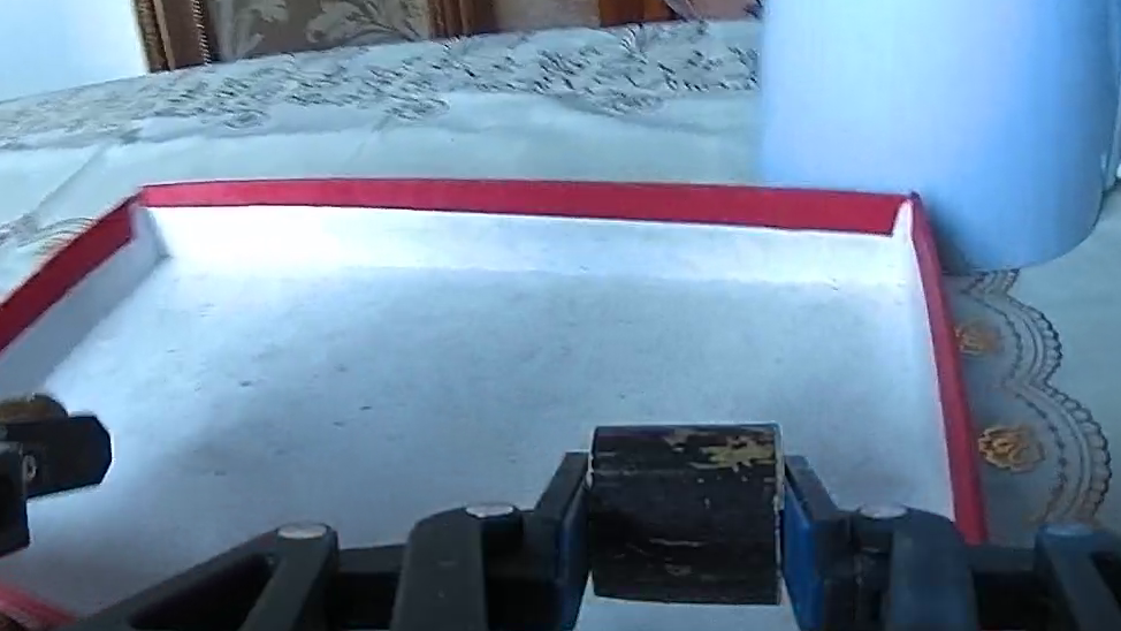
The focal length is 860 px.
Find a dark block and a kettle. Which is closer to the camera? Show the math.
Dark block: pixel (680, 500), depth ≈ 12.6 cm
Kettle: pixel (954, 43), depth ≈ 27.8 cm
Compare the depths: 12.6 < 27.8
Answer: dark block
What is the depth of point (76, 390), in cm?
25.6
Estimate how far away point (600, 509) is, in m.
0.126
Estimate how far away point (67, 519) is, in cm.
20.5
